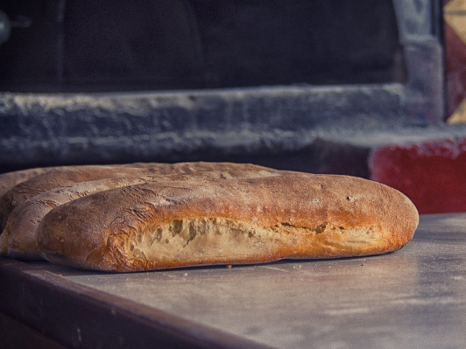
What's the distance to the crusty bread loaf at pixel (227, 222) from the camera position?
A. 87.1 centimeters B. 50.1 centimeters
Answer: A. 87.1 centimeters
